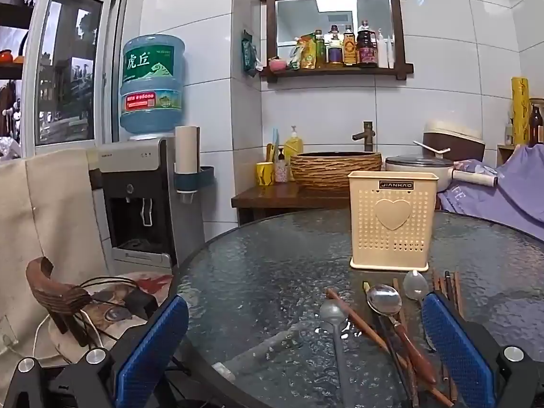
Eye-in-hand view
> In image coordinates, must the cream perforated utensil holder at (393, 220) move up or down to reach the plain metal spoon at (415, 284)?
down
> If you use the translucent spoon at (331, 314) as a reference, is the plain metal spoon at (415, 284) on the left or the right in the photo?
right
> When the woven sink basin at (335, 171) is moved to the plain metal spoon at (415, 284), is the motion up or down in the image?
down
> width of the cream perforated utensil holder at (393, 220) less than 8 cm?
No.
